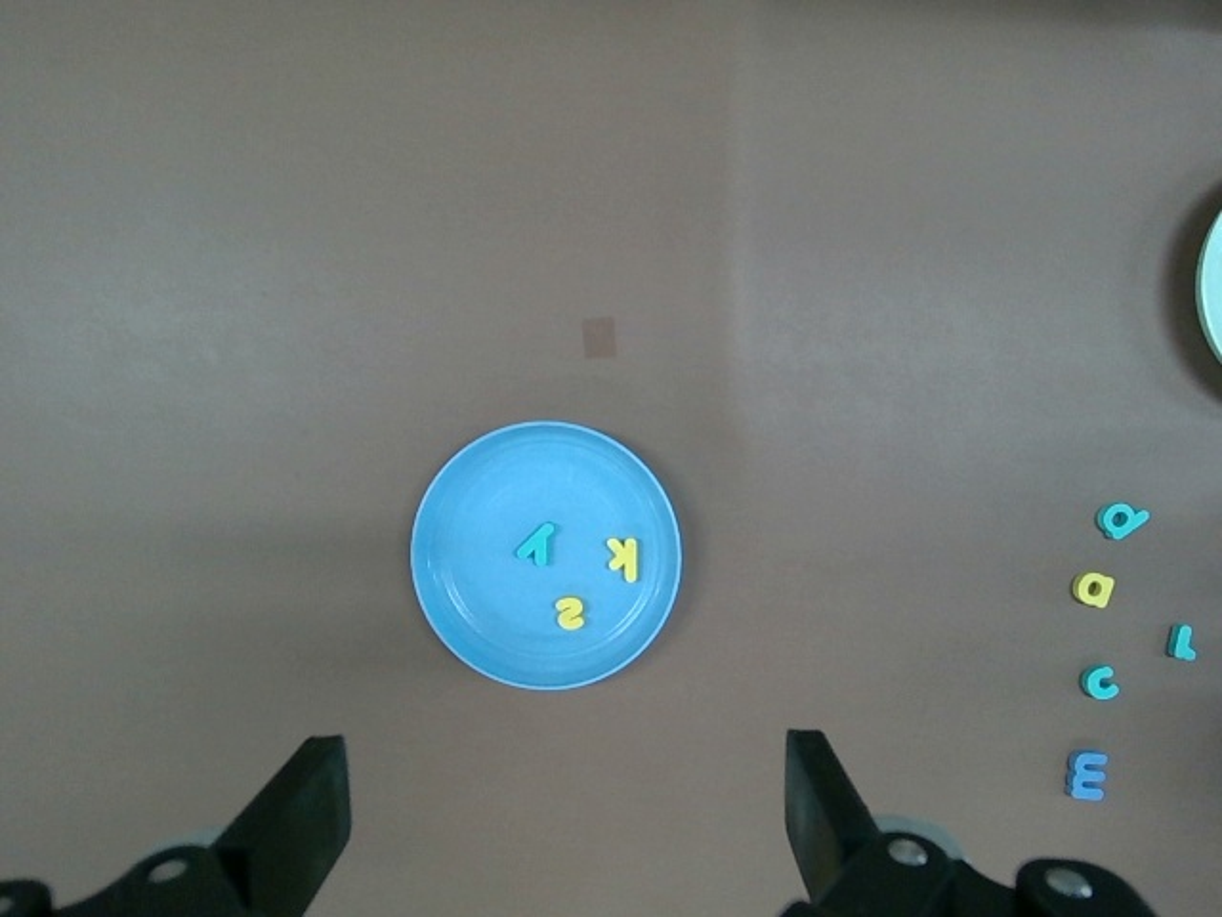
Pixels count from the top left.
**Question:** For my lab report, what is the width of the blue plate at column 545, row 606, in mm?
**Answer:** 199

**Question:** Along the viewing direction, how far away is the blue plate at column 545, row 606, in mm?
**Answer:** 563

